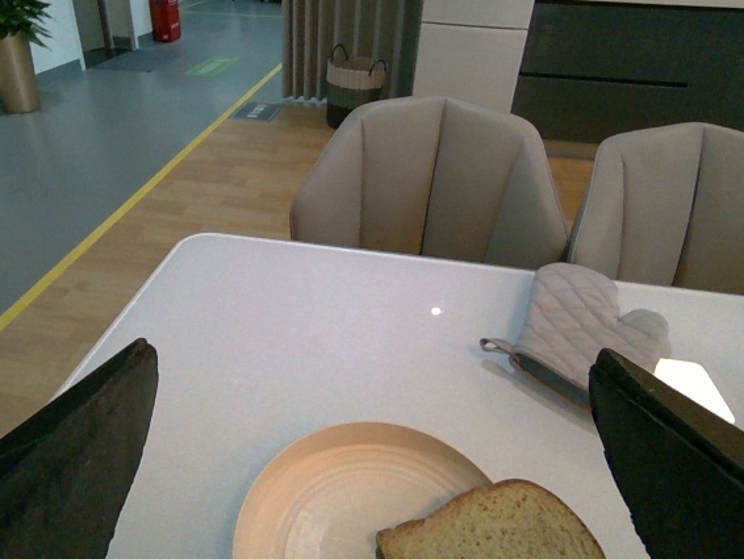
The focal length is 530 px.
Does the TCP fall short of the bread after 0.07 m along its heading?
yes
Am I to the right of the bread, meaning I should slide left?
no
